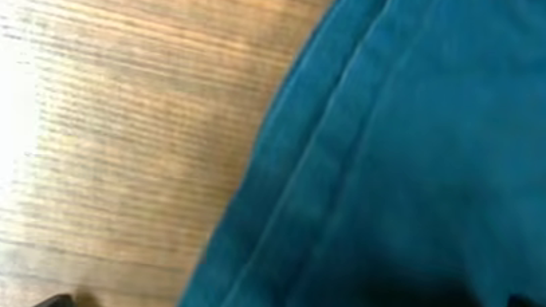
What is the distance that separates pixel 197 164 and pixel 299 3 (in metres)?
0.053

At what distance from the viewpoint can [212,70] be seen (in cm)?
11.6

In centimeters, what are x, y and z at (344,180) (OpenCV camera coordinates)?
(1.9, 0.7, 11.3)

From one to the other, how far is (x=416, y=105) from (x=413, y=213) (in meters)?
0.029

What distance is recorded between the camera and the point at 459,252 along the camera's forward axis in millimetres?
115

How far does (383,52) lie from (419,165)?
0.031 m

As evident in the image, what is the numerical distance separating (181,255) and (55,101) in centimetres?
4.8

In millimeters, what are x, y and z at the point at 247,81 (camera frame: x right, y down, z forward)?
(-7, -19, 118)

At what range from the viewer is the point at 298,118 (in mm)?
114

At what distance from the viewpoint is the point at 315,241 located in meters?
0.112

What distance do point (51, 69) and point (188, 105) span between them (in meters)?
0.033

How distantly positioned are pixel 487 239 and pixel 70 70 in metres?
0.117

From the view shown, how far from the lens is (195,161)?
114mm

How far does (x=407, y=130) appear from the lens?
0.377 ft

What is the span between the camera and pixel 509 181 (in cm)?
11.7

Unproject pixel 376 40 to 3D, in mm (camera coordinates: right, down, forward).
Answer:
(27, -30, 114)

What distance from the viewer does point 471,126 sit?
0.117m

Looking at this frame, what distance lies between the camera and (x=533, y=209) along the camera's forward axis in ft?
0.387
